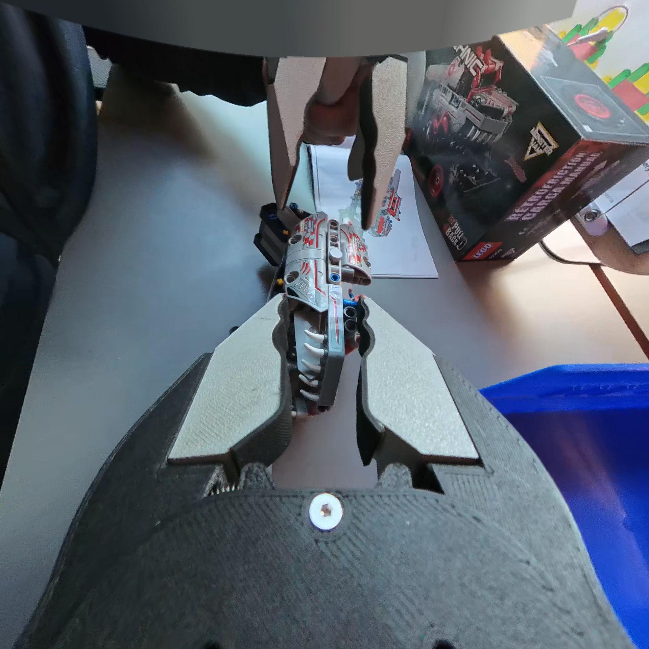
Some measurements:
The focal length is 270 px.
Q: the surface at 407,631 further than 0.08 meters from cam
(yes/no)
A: No.
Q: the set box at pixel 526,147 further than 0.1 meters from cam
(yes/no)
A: Yes.
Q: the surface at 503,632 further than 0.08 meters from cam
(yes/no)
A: No.
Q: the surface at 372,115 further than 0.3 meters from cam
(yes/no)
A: No.
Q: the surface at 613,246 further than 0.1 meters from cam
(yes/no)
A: Yes.
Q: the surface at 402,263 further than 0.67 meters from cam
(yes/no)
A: No.
